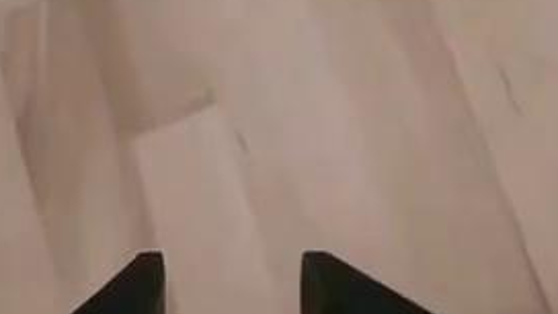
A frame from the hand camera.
<question>What's the distance to point (x=91, y=42) from the camera position?</question>
<answer>11.5 in</answer>
<question>Measure how far point (x=497, y=191) and point (x=91, y=42) are from each other.</question>
<answer>7.1 in</answer>
<question>So how far away from us is point (x=68, y=204) in this picture?</question>
<answer>11.2 in</answer>
